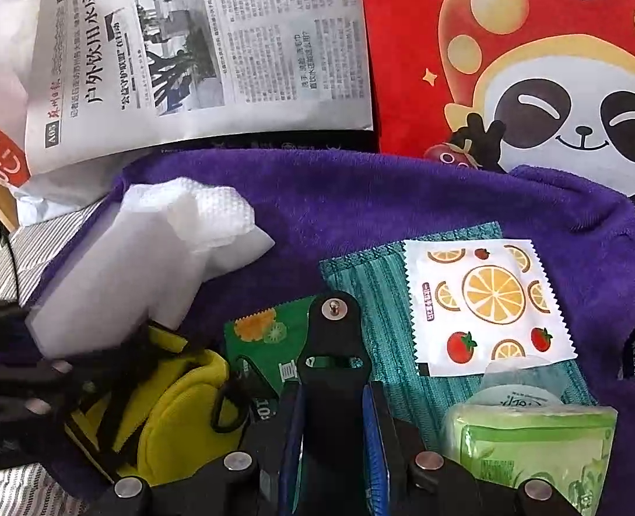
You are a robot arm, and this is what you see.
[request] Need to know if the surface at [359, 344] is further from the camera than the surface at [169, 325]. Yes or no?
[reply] no
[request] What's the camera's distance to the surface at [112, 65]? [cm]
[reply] Somewhere near 21.0 centimetres.
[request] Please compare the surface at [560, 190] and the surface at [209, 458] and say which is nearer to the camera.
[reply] The surface at [209, 458] is closest.
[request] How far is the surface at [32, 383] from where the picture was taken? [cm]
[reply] I'd estimate 8.8 centimetres.
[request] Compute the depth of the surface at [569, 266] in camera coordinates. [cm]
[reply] Approximately 14.7 centimetres.
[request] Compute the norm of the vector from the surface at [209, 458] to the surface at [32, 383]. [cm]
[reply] Approximately 7.0 centimetres.
